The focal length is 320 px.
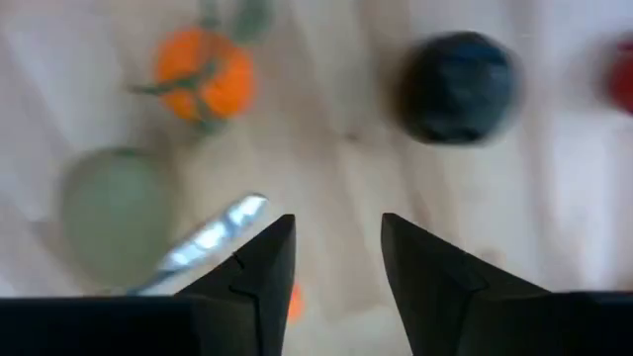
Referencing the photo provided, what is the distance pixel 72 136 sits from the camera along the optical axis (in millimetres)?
168

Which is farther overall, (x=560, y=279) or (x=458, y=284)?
(x=560, y=279)

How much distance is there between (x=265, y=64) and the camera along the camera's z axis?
0.170 m

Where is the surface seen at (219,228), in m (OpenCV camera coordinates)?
(-0.057, 0.032, 0.193)

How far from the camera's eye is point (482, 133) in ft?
0.488

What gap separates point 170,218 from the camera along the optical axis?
160mm

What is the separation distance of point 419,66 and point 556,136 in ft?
0.412

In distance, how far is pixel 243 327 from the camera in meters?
0.053

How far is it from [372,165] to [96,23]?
161 millimetres

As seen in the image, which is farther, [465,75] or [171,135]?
[171,135]

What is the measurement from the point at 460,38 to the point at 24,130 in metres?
0.221

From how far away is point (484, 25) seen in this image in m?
0.179

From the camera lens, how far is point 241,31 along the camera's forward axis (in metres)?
0.164

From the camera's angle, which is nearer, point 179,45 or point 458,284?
point 458,284

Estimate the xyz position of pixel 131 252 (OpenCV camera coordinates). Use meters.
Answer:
(-0.084, 0.035, 0.147)

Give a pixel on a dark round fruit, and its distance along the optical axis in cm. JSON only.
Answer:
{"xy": [460, 84], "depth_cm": 13.9}

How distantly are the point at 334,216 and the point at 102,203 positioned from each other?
0.404 feet

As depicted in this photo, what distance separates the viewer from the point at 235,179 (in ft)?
0.611
